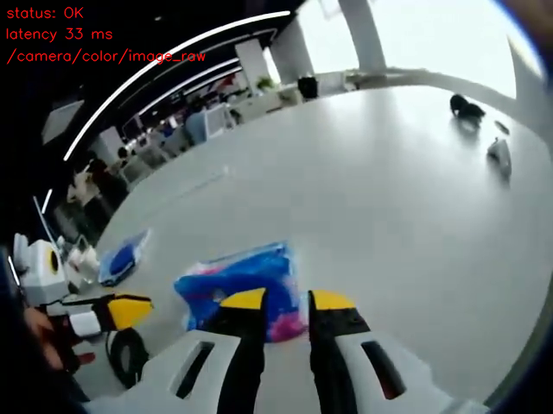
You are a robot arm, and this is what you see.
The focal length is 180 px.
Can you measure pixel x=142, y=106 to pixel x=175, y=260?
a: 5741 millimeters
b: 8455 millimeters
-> a
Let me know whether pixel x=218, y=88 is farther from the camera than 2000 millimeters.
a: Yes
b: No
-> a
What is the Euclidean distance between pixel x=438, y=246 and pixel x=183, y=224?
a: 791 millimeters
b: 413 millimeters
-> b
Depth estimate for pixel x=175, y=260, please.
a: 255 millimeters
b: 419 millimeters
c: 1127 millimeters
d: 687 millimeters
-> a
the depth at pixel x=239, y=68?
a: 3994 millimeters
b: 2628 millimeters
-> a
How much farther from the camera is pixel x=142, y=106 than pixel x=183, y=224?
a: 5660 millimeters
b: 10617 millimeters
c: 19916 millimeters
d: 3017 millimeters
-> d
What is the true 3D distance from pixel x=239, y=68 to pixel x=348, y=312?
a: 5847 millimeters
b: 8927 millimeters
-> a
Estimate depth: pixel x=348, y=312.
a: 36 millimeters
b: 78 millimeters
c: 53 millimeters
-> b
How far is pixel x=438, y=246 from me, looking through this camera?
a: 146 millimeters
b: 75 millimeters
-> a
